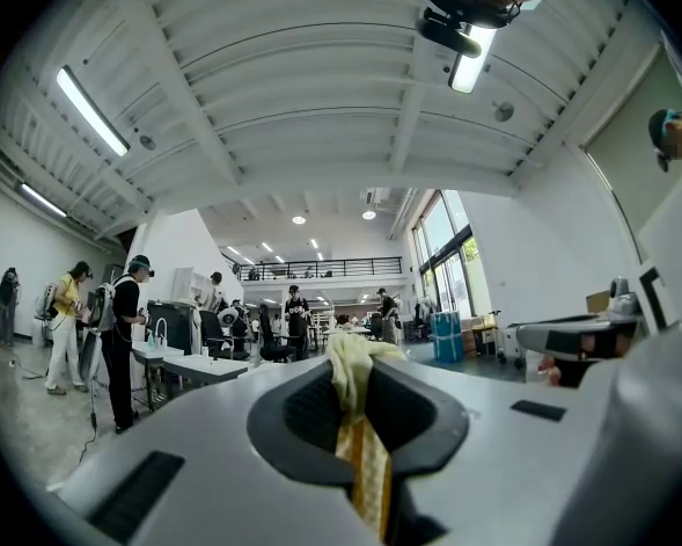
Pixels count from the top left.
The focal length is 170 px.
<question>Seen from the camera, which is farther off, point (430, 350) or point (259, 166)?</question>
<answer>Looking at point (430, 350) and point (259, 166), the one further back is point (430, 350).</answer>
<question>Seen from the camera, which is farther off, point (281, 181) or point (479, 290)?</question>
<answer>Looking at point (281, 181) and point (479, 290), the one further back is point (479, 290).</answer>
<question>Seen from the camera, which is farther off, point (469, 299) or point (492, 364)?</question>
<answer>Looking at point (469, 299) and point (492, 364), the one further back is point (469, 299).</answer>
<question>How far does the camera sit from point (430, 155)?</question>
<answer>The distance between the lens and point (430, 155) is 1.7 m.</answer>
<question>How far is point (469, 299) away from point (492, 364)?</question>
<answer>The Euclidean distance from point (469, 299) to point (492, 364) measures 2.2 m.</answer>
<question>How far apart, point to point, are point (281, 181) and point (430, 350)?</question>
<answer>As the crow flies, point (281, 181) to point (430, 350) is 4.7 m.</answer>
<question>If you stretched a string from point (430, 155) straight to point (479, 290), how long would it be?</question>
<answer>Point (479, 290) lies at a distance from point (430, 155) of about 3.3 m.</answer>
